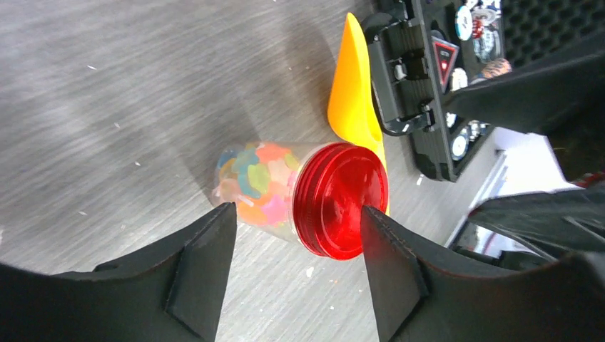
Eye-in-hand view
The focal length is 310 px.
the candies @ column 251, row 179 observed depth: 19 cm.
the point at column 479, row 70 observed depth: 43 cm.
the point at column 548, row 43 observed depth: 46 cm.
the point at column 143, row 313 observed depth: 6 cm.
